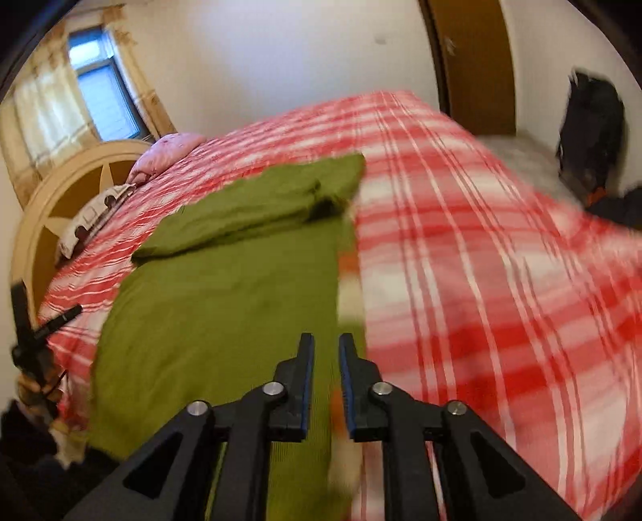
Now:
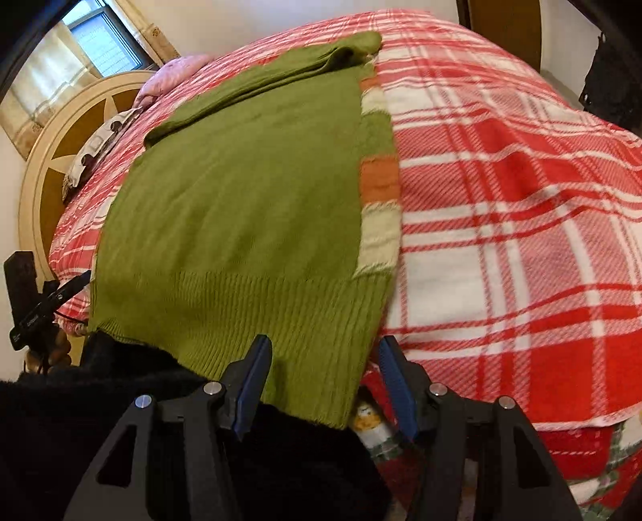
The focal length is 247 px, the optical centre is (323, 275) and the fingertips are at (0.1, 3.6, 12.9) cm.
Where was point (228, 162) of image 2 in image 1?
[213, 347]
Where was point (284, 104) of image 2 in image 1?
[264, 275]
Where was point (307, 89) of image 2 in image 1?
[286, 257]
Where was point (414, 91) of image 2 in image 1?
[392, 278]
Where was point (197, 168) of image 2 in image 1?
[184, 338]
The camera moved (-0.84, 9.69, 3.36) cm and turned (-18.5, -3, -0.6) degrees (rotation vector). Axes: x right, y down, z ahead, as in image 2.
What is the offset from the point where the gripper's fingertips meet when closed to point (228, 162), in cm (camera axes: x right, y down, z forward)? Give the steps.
In image 1: (213, 347)
Lens distortion: too large to triangulate
Estimated depth: about 19.3 cm
Right of the camera: about -8.6 cm
Down from the camera: about -10.2 cm
From the fingertips = (right, down, depth) - fingertips = (-8.6, -10.2, 19.3) - (0.1, 3.6, 12.9) = (-8.7, -13.8, 6.4) cm
Between the fingers? no
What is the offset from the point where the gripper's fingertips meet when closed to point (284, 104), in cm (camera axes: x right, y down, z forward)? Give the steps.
In image 1: (264, 275)
Lens distortion: too large to triangulate
Estimated depth: about 20.7 cm
Right of the camera: about -4.0 cm
Down from the camera: about -17.6 cm
From the fingertips = (right, down, depth) - fingertips = (-4.0, -17.6, 20.7) - (0.1, 3.6, 12.9) = (-4.1, -21.2, 7.8) cm
Between the fingers? no
